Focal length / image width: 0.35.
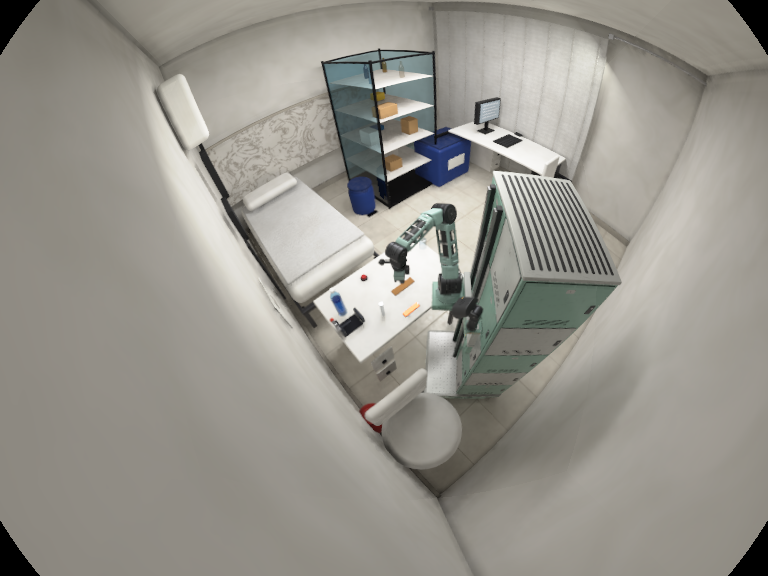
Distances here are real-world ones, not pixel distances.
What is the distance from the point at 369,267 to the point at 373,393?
42.38 inches

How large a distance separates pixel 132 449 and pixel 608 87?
405.5 centimetres

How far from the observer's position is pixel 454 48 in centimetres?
287.8

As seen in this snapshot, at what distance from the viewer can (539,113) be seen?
2.68 metres

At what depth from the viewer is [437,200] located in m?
3.53

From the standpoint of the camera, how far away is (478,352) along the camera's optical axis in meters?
1.26

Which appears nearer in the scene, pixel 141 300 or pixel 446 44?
pixel 141 300

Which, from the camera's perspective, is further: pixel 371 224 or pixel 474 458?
pixel 371 224

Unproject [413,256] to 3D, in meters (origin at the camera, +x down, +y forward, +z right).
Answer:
(-0.240, 2.046, 0.225)

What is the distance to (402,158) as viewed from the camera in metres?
3.49

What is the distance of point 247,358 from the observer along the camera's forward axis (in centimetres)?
43.0

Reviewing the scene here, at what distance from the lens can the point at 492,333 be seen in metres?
1.03

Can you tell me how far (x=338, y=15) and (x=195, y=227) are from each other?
3.67m

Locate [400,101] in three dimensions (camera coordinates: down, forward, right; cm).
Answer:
(-242.6, 293.9, 21.5)

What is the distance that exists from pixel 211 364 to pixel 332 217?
8.182ft

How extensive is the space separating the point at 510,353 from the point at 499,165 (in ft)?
12.46

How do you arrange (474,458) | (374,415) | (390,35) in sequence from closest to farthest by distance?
(374,415)
(474,458)
(390,35)

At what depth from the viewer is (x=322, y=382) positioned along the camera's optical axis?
3.940ft

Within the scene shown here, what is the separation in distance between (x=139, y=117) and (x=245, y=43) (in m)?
2.86

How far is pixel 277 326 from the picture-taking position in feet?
3.51

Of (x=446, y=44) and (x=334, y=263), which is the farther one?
(x=446, y=44)

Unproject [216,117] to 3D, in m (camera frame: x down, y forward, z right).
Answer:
(-1.993, 2.294, -1.958)

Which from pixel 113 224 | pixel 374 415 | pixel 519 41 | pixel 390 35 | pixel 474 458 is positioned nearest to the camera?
pixel 113 224
